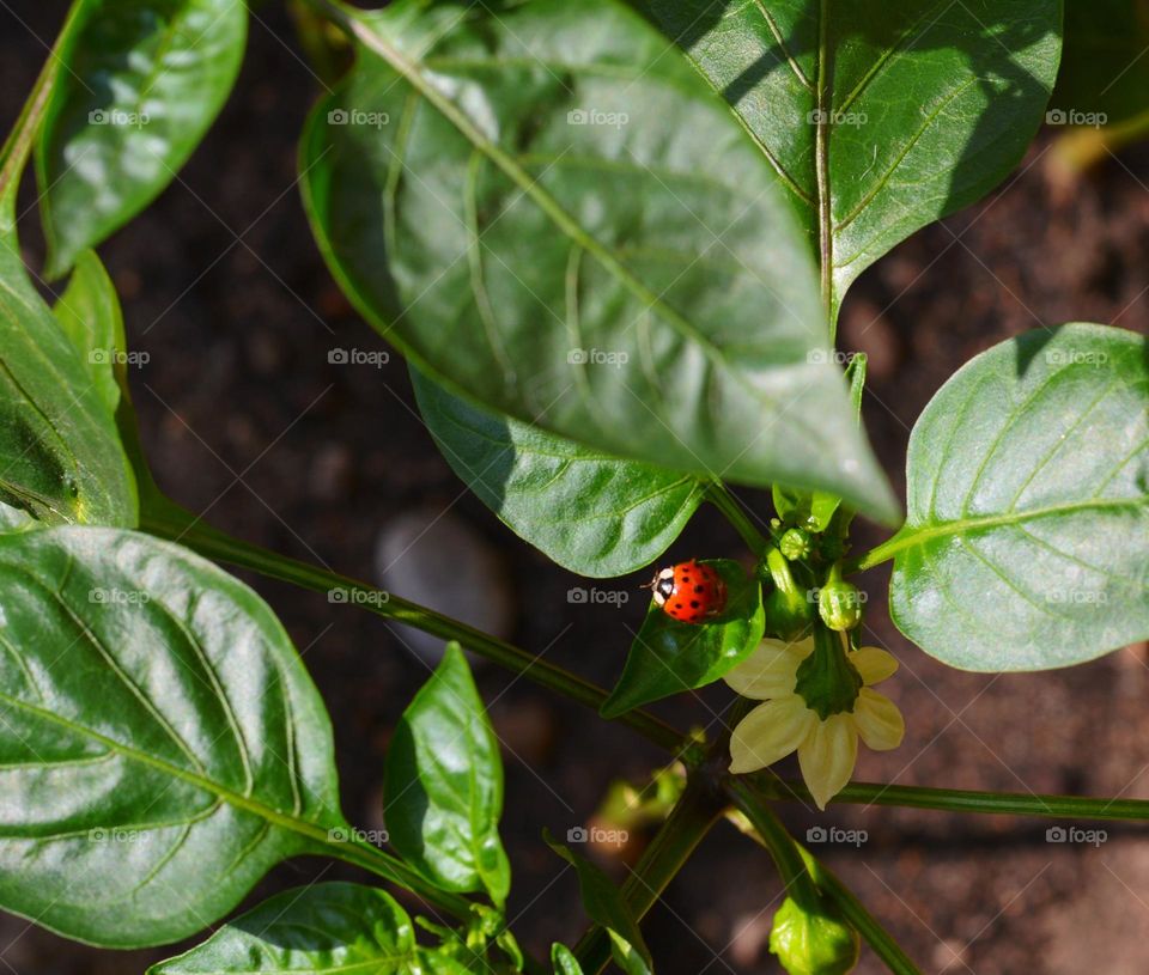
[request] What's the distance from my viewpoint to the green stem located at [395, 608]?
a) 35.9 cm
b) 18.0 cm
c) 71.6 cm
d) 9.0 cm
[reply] b
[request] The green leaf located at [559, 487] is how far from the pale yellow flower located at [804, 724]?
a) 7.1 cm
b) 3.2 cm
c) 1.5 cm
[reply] b
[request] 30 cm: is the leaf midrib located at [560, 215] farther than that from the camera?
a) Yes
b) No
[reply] b
